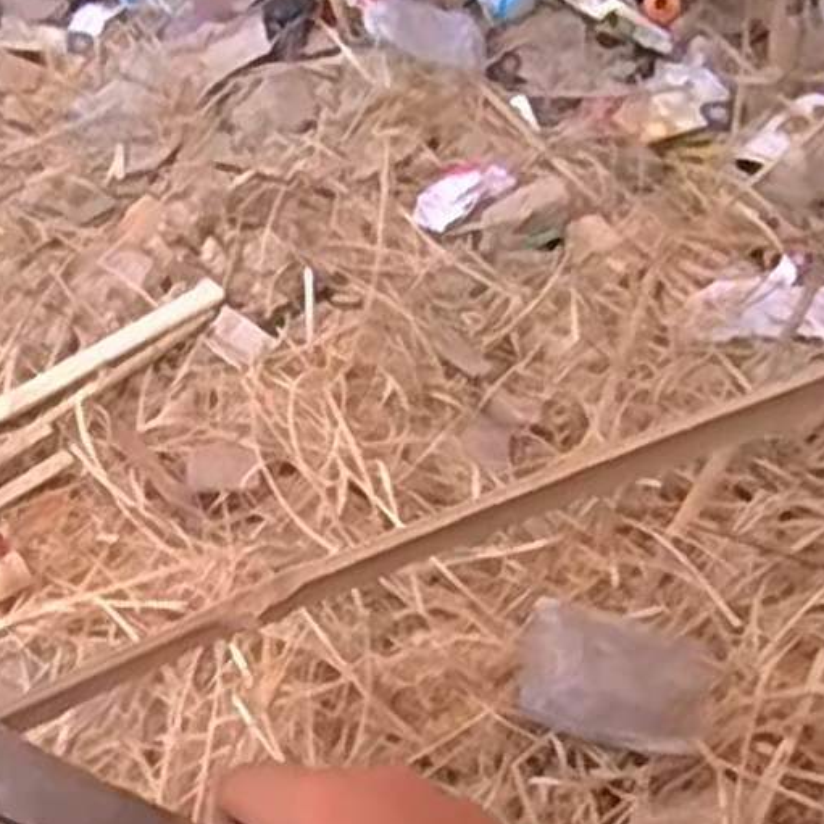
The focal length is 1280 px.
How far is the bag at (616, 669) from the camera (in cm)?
84.1
